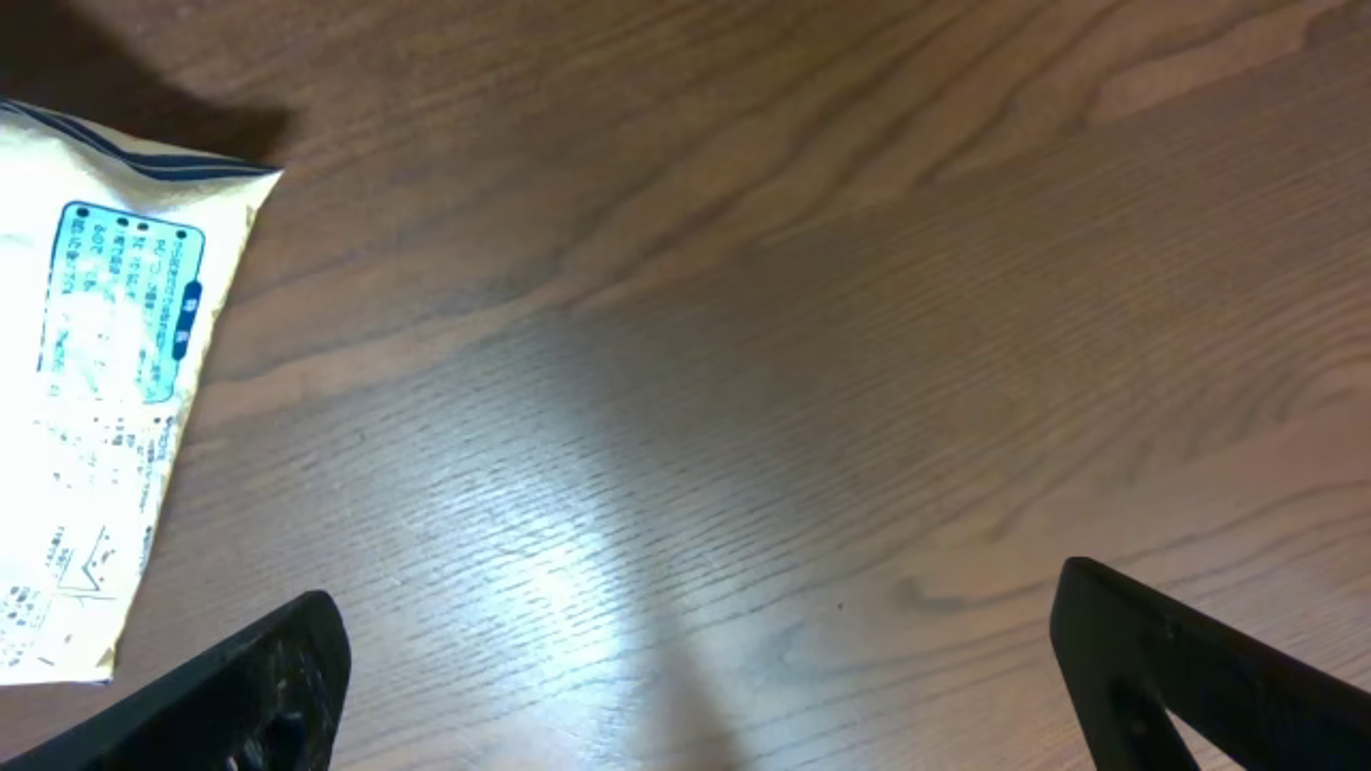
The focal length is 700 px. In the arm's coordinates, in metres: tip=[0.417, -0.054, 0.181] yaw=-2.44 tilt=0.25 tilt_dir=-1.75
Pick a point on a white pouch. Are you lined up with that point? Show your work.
White pouch: pixel (125, 210)
Where the gripper would land: (590, 345)
Gap right in the picture ≈ -0.132 m
Gap up in the picture ≈ 0.053 m
Picture right, in the arm's axes = (cos(yaw), sin(yaw)) = (cos(-2.44), sin(-2.44)) = (-0.764, -0.645)
Picture up, in the arm's axes = (-sin(yaw), cos(yaw)) = (0.645, -0.764)
Move = gap right · picture right + gap up · picture up = -0.132 · (-0.764, -0.645) + 0.053 · (0.645, -0.764) = (0.135, 0.045) m
Target = tip + move = (0.417, -0.054) + (0.135, 0.045) = (0.552, -0.009) m
Distance to move = √(0.135² + 0.045²) = 0.142 m
Lined up (within 0.02 m)? 0.142 ≥ 0.02, so no
